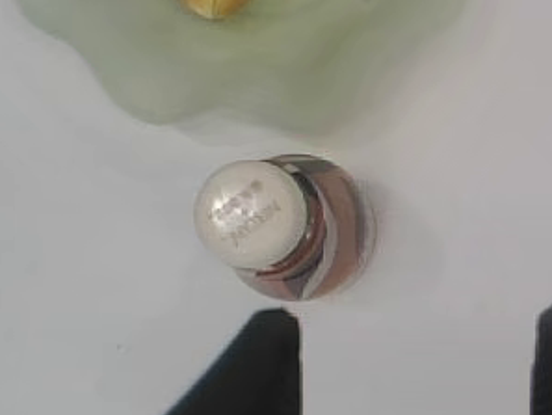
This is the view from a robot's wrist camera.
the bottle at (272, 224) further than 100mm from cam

Yes.

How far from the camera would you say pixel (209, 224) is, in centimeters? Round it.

Its depth is about 27cm.

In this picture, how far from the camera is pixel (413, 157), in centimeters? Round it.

Roughly 43cm from the viewpoint.

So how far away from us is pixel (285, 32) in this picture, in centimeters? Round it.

Estimated at 44cm.

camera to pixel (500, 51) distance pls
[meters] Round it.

Somewhere near 0.42m.

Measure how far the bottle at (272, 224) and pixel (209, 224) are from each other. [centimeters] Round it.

Roughly 2cm in a straight line.

